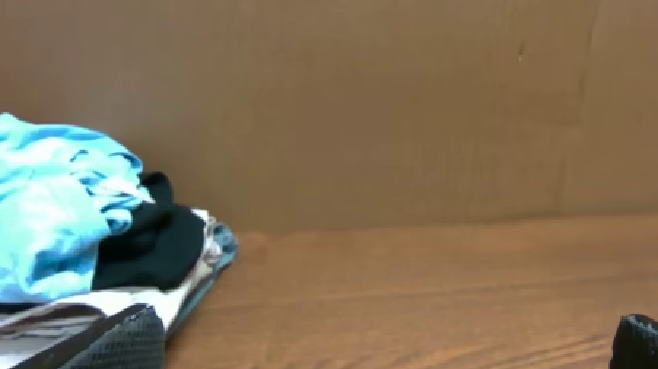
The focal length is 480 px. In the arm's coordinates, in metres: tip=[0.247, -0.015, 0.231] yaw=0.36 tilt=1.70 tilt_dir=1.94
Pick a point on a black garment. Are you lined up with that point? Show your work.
Black garment: pixel (148, 257)
Where the gripper would land if lowered straight down: below the picture
Gap right in the picture ≈ -0.206 m
Gap up in the picture ≈ 0.286 m
Picture right, in the arm's axes = (cos(yaw), sin(yaw)) = (cos(0.36), sin(0.36)) = (0.936, 0.352)
Picture up, in the arm's axes = (-sin(yaw), cos(yaw)) = (-0.352, 0.936)
Move = gap right × picture right + gap up × picture up = -0.206 × (0.936, 0.352) + 0.286 × (-0.352, 0.936) = (-0.293, 0.195) m
Target = tip + move = (0.247, -0.015) + (-0.293, 0.195) = (-0.046, 0.180) m
Distance to move = √((-0.293)² + 0.195²) = 0.352 m
Lined up (within 0.02 m)? 0.352 ≥ 0.02, so no
